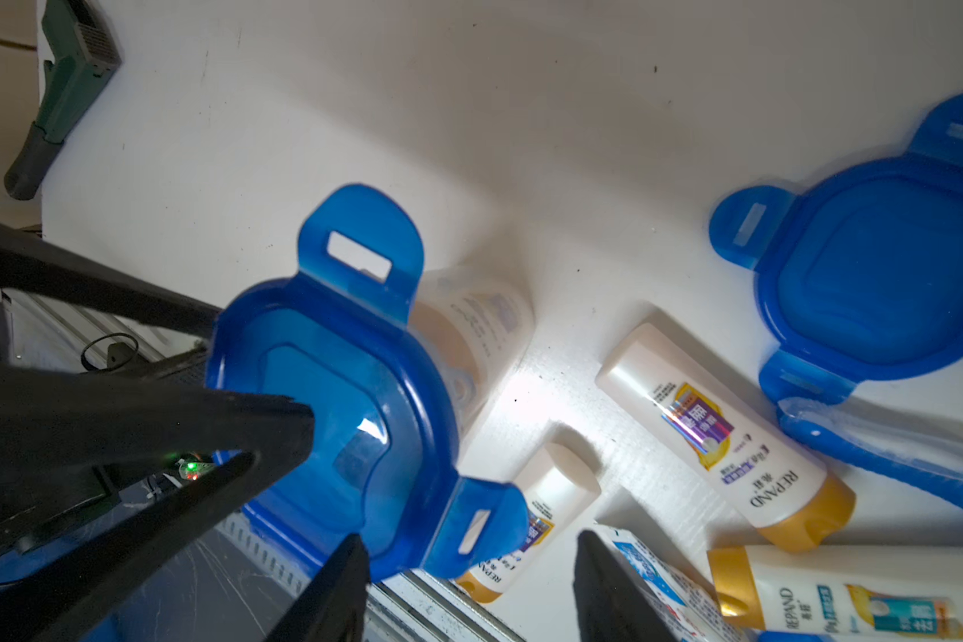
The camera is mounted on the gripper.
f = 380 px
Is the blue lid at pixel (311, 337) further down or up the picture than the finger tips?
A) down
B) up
B

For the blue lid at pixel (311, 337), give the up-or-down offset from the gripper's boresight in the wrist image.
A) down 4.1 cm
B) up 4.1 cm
B

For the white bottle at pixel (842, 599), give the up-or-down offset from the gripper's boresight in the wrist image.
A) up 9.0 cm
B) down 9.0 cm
B

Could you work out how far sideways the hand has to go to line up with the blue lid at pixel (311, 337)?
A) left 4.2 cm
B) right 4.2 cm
A

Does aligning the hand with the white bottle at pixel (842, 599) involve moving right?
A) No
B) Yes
B

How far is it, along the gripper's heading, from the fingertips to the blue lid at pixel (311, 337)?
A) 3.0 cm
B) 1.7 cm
A

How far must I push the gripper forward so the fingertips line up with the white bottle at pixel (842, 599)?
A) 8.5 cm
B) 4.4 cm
B

